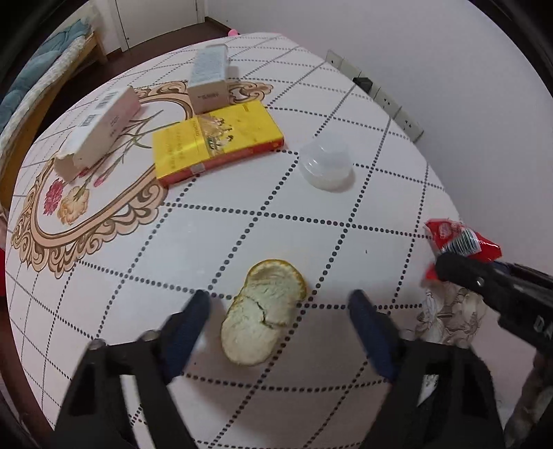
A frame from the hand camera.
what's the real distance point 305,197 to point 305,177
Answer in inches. 0.6 in
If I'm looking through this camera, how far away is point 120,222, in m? About 0.128 m from the camera.
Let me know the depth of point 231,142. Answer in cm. That's 14.3 cm.
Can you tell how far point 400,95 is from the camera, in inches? 15.5 in, roughly.
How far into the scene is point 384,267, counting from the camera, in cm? It's 13.5 cm away.
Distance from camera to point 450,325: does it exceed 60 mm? yes
